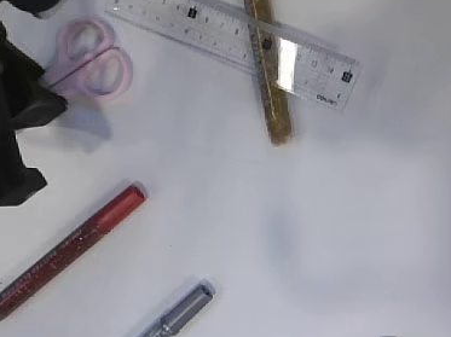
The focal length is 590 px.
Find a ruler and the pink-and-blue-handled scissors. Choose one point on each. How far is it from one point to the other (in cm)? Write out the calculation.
Ruler: at (154, 4), depth ~ 35.5 cm
Pink-and-blue-handled scissors: at (92, 68), depth ~ 36.3 cm
Offset across the image ~ 5.3 cm
Depth offset = 36.3 - 35.5 = 0.8 cm
Total distance = sqrt(offset across the image**2 + depth offset**2) = sqrt(5.3**2 + 0.8**2) = 5.4 cm
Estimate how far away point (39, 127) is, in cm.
37.1
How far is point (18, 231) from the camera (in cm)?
37.8
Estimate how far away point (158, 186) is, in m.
0.361
